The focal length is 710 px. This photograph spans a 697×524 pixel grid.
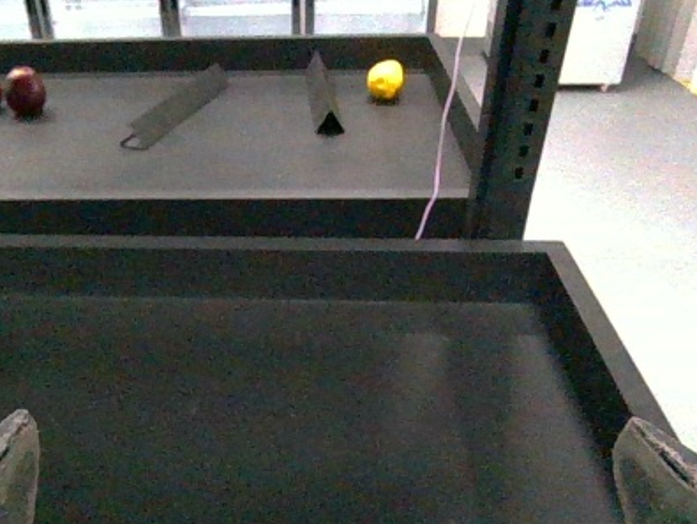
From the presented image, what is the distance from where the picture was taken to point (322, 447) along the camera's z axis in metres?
0.629

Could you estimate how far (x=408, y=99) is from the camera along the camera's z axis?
1388 mm

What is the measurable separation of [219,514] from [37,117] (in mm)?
994

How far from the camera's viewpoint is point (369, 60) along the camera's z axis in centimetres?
153.3

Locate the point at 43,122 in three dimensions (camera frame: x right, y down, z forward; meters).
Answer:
(-0.570, -0.262, 1.265)

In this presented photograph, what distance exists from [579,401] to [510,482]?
0.127m

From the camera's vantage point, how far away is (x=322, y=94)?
4.263 ft

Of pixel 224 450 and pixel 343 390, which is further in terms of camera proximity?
pixel 343 390

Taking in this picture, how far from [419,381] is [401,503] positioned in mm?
154

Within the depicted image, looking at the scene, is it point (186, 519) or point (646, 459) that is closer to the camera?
point (646, 459)

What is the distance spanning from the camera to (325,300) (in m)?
0.821

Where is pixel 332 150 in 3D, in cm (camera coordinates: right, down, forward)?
(-2.9, -18.4, 117.8)

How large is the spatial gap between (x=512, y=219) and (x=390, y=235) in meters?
0.158

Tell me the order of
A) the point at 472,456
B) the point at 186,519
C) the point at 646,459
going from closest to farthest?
1. the point at 646,459
2. the point at 186,519
3. the point at 472,456

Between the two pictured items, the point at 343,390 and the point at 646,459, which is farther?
the point at 343,390

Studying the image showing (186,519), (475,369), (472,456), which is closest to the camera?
(186,519)

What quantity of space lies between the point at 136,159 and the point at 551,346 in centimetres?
71.6

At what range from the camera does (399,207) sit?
0.893 meters

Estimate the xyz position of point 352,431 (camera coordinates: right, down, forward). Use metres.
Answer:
(0.002, 0.156, 0.649)

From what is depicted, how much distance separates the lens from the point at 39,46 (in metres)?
1.477

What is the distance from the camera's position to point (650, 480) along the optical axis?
9.5cm

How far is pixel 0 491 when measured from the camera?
0.079 meters

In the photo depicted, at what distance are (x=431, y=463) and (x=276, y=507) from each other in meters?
0.144
